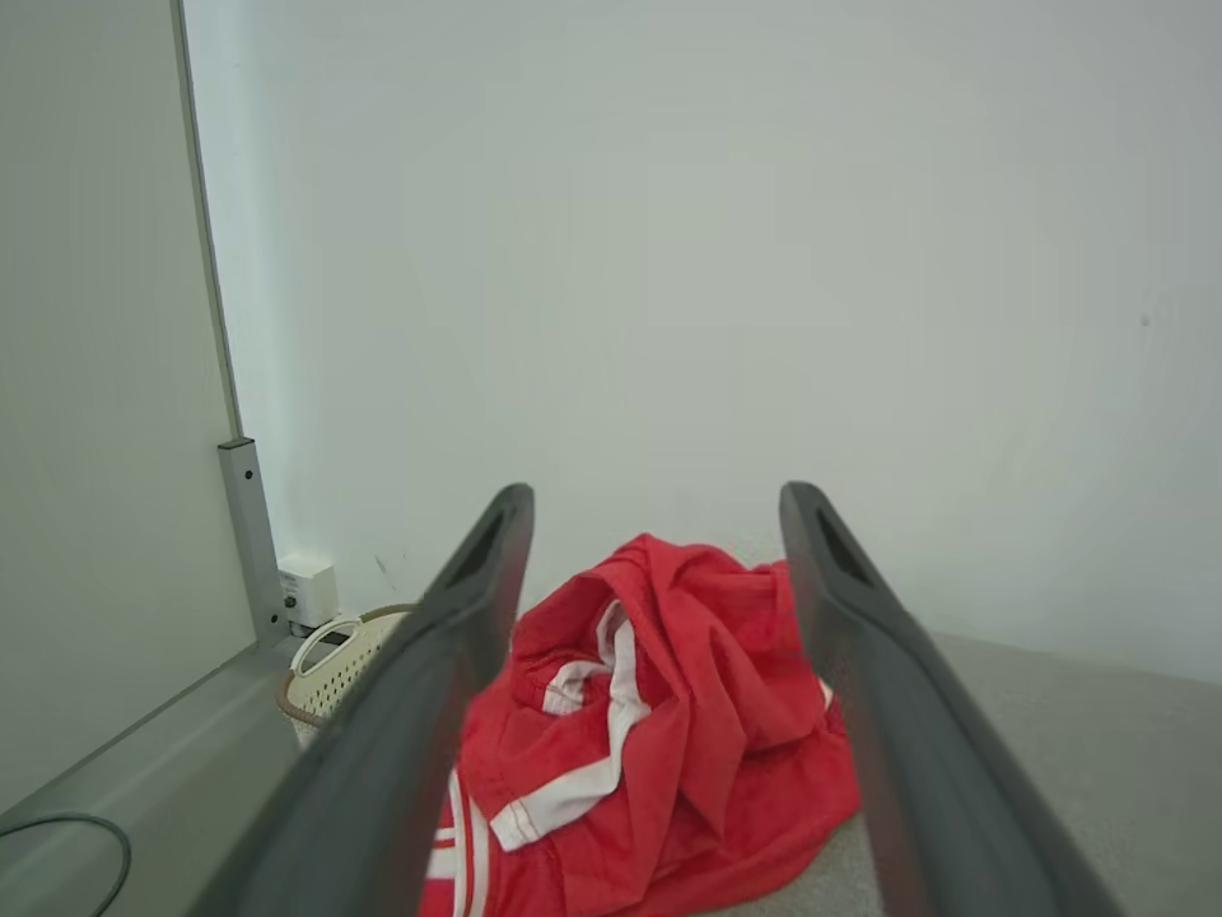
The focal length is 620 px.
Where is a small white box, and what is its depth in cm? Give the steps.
Position in the image: (306, 571)
Opposite edges: (304, 555), (315, 627)
Apparent size = √((315 - 304)² + (627 - 555)²) = 73 px
Real size ≈ 10.0 cm
Distance = focal length · real size / apparent size = 620 · 10.0 / 73 = 84.9 cm
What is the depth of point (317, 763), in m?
0.061
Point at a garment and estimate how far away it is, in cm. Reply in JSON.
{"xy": [656, 781], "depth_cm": 23.6}
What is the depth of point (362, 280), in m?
0.740
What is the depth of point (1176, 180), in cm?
45.9
